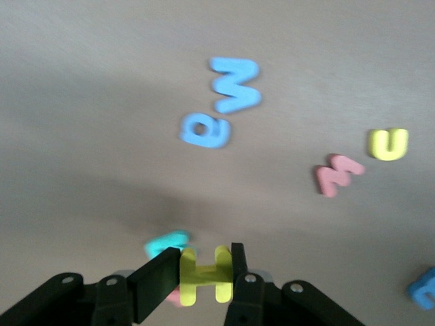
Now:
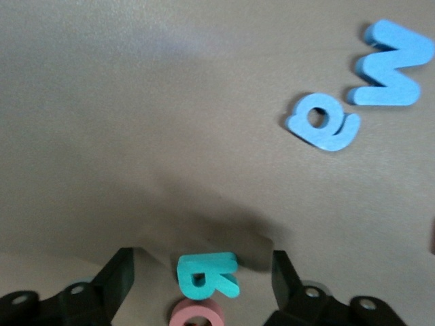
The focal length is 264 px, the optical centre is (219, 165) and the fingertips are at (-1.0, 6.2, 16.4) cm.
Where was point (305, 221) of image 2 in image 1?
[221, 195]
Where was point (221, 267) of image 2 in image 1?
[175, 241]
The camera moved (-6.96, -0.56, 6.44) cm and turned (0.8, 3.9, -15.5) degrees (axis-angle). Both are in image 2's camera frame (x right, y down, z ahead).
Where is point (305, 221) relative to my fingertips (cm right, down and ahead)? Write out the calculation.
In image 1: (221, 195)
Lens distortion: small
With the camera's turn undone = (221, 195) rotated by (-0.8, -3.9, 15.5) degrees = (195, 196)
Disparity in x = 195 - 305 = -110 px
Pixels from centre = 195 - 219 = -24 px
Depth = (focal length · move right - pixels from centre · move ahead) / disparity = (264 · (-6.96) - (-24) · 6.44) / (-110) = (-1837.44 - (-154.56)) / (-110) = -1682.88 / (-110) = 15.3 cm
Right of the camera = (x - centre x) · depth / focal length = (305 - 219) · 15.3 / 264 = 5.0 cm
Down from the camera = (y - centre y) · depth / focal length = (221 - 165) · 15.3 / 264 = 3.2 cm
Offset = (right, down, depth) - fingertips = (5.0, 3.2, 15.3) - (-1.0, 6.2, 16.4) = (6.0, -3.0, -1.1) cm
Between the fingers? no
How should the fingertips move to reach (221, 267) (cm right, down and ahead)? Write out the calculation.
In image 1: (175, 241)
Lens distortion: small
With the camera's turn undone = (175, 241) rotated by (-0.8, -3.9, 15.5) degrees = (137, 229)
Disparity in x = 137 - 221 = -84 px
Pixels from centre = 137 - 219 = -82 px
Depth = (focal length · move right - pixels from centre · move ahead) / disparity = (264 · (-6.96) - (-82) · 6.44) / (-84) = (-1837.44 - (-528.08)) / (-84) = -1309.36 / (-84) = 15.6 cm
Right of the camera = (x - centre x) · depth / focal length = (221 - 219) · 15.6 / 264 = 0.1 cm
Down from the camera = (y - centre y) · depth / focal length = (267 - 165) · 15.6 / 264 = 6.0 cm
Offset = (right, down, depth) - fingertips = (0.1, 6.0, 15.6) - (-1.0, 6.2, 16.4) = (1.1, -0.2, -0.8) cm
Between the fingers? yes
